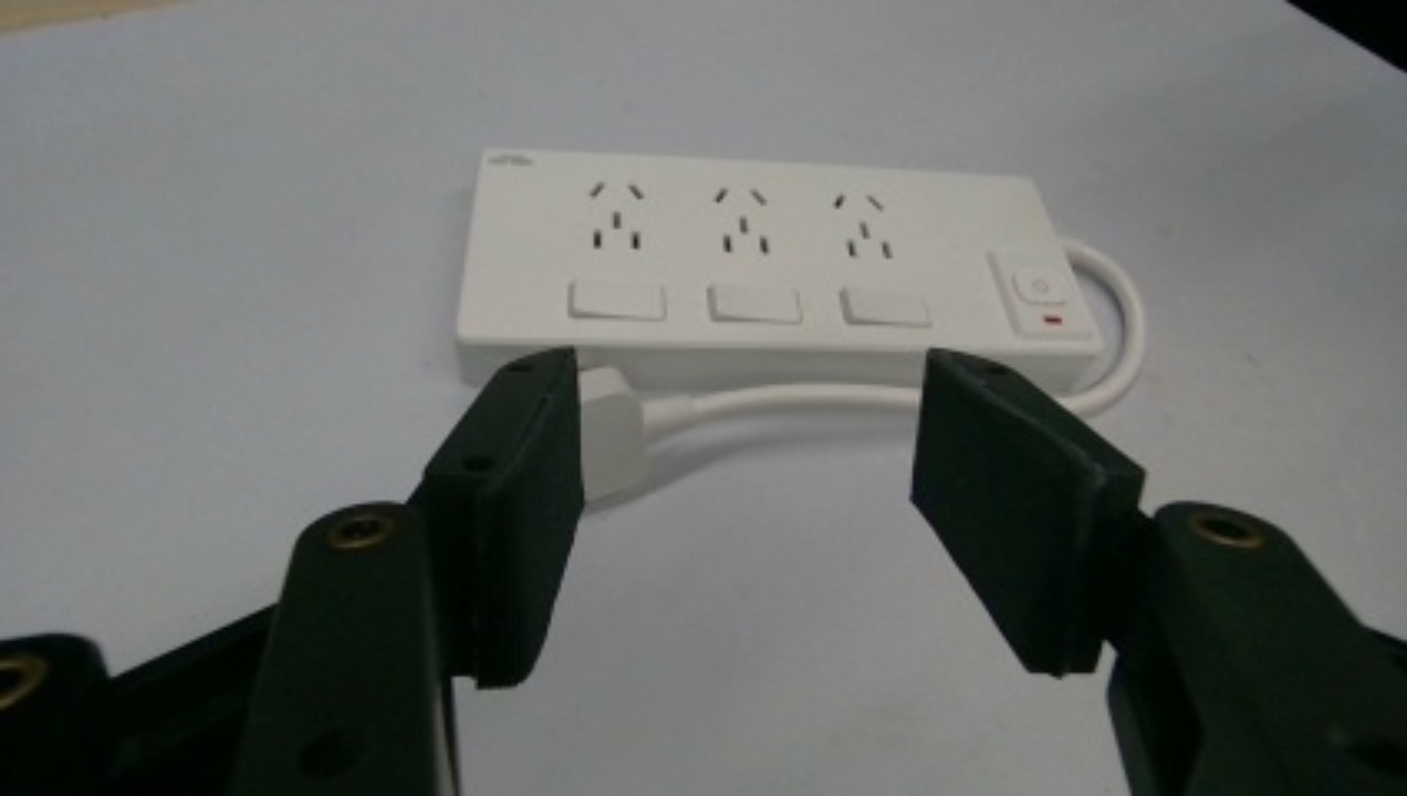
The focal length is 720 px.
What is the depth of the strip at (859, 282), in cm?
23.9
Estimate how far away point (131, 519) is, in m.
0.19
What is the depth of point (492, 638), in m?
0.08
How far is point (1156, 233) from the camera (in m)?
0.31
